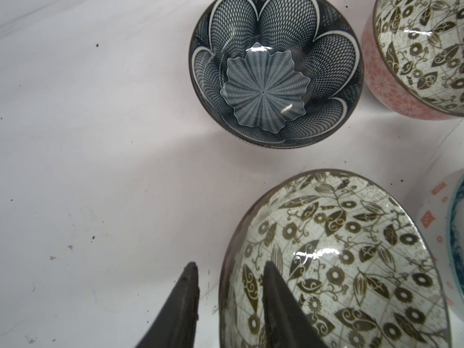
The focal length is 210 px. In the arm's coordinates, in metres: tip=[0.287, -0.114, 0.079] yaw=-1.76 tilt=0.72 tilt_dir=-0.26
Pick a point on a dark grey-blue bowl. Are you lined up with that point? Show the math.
Dark grey-blue bowl: at (275, 58)
Spot straight below the gripper: (228, 268)
Gap right in the image: about 0.044 m
Gap up in the image: about 0.146 m
Image right, in the arm's axes = (cos(yaw), sin(yaw)) = (cos(-1.76), sin(-1.76)) = (-0.188, -0.982)
Image up, in the arm's axes = (-sin(yaw), cos(yaw)) = (0.982, -0.188)
Move = gap right * image right + gap up * image up = 0.044 * (-0.188, -0.982) + 0.146 * (0.982, -0.188) = (0.135, -0.071) m
Target = tip + move = (0.287, -0.114) + (0.135, -0.071) = (0.422, -0.185) m
Length of the move = sqrt(0.135^2 + (-0.071)^2) = 0.153 m
Lined up (within 0.02 m)? 0.153 >= 0.02, so no
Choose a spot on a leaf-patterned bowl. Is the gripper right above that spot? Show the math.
Leaf-patterned bowl: at (339, 238)
Spot straight below the gripper: (228, 268)
Gap right in the image: about 0.078 m
Gap up in the image: about 0.009 m
Image right, in the arm's axes = (cos(yaw), sin(yaw)) = (cos(-1.76), sin(-1.76)) = (-0.188, -0.982)
Image up, in the arm's axes = (-sin(yaw), cos(yaw)) = (0.982, -0.188)
Move = gap right * image right + gap up * image up = 0.078 * (-0.188, -0.982) + 0.009 * (0.982, -0.188) = (-0.006, -0.078) m
Target = tip + move = (0.287, -0.114) + (-0.006, -0.078) = (0.281, -0.192) m
Length of the move = sqrt((-0.006)^2 + (-0.078)^2) = 0.078 m
Lined up (within 0.02 m)? 0.078 >= 0.02, so no
